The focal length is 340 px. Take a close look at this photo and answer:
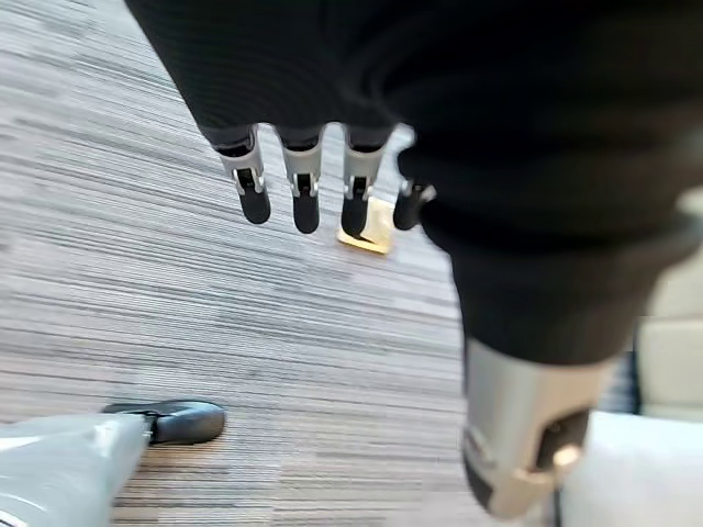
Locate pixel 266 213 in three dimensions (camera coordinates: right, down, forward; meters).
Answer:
(-0.050, -0.038, 0.186)

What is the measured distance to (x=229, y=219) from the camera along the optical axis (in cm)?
59.7

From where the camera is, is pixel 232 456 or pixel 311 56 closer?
pixel 311 56

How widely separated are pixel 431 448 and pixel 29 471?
0.595 meters

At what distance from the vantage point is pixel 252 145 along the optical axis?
135mm

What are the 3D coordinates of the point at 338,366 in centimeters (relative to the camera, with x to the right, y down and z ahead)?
(-3.6, 15.1, 62.8)

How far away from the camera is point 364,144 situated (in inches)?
5.50

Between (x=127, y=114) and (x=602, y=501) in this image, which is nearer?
(x=127, y=114)

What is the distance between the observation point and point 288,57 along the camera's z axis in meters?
0.069

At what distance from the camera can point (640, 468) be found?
65.7 centimetres

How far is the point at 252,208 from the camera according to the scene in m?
0.178

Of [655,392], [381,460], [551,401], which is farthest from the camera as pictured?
[655,392]

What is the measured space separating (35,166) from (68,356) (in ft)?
0.954

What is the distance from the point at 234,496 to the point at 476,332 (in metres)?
0.628

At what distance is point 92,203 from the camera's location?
1.749ft

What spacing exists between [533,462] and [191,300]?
0.584 metres

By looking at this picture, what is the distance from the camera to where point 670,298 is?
838mm

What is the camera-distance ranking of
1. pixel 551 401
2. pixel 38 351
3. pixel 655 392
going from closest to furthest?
pixel 551 401 < pixel 38 351 < pixel 655 392

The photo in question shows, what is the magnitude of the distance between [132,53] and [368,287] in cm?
56.8

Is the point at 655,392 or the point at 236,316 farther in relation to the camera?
the point at 655,392

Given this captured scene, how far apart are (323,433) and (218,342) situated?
0.242m

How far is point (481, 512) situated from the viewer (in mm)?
685

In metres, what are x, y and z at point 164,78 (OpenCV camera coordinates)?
(-0.331, -0.351, 0.586)
